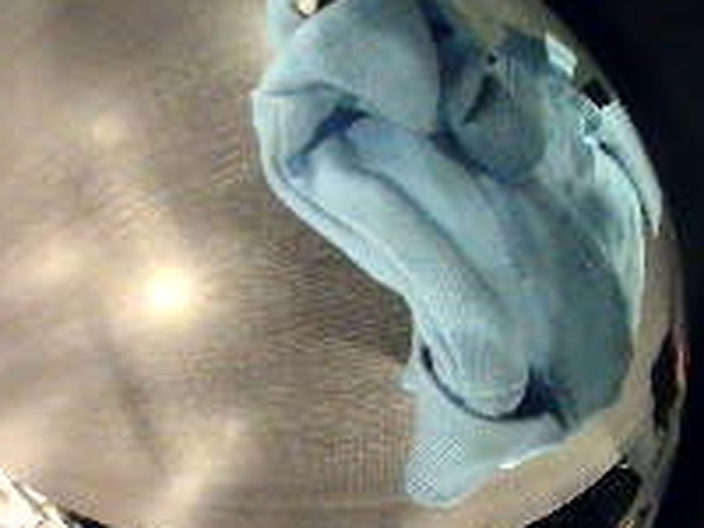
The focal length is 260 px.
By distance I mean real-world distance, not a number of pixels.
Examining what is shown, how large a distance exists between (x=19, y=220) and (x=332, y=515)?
9.88 inches

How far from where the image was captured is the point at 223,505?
108mm

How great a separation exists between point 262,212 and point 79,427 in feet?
0.611

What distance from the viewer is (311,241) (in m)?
0.091

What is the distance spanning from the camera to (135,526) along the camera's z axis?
4.13 inches

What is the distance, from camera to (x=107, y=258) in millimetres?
77

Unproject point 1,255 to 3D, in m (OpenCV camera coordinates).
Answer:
(-0.182, -0.026, 0.061)

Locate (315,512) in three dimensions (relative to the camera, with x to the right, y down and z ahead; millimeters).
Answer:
(-5, 143, 116)

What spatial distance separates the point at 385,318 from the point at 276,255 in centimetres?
4.4

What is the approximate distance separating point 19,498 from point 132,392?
2.492 meters

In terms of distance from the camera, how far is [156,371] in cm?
8.8

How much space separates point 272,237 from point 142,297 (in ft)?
0.195

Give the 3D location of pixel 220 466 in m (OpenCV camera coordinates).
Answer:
(-0.061, 0.109, 0.102)

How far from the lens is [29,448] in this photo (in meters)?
0.073

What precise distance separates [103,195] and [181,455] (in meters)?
0.143

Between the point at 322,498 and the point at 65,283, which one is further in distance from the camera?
the point at 322,498

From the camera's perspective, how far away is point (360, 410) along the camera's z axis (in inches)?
4.13

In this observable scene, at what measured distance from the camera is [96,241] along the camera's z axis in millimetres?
75

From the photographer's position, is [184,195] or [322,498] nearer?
[184,195]

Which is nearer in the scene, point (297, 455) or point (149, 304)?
point (149, 304)

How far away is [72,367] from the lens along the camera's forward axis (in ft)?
0.258
